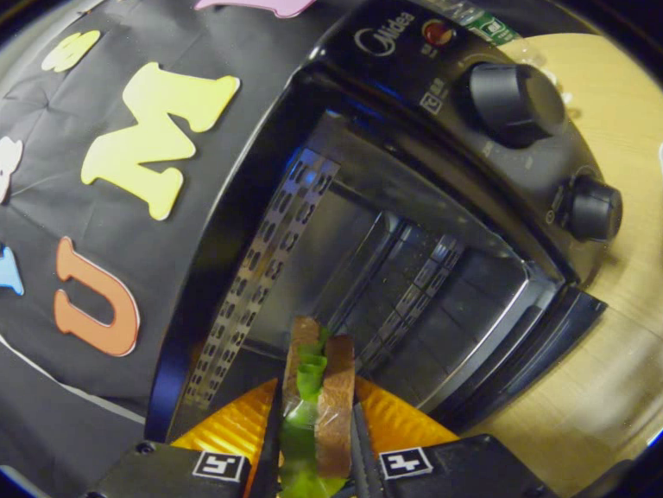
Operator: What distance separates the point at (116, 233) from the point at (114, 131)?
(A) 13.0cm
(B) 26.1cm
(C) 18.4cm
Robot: B
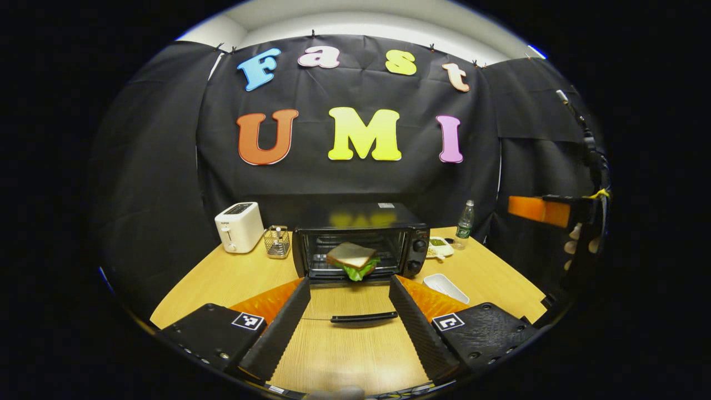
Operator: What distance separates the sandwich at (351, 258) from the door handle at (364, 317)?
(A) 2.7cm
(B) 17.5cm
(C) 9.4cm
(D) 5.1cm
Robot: B
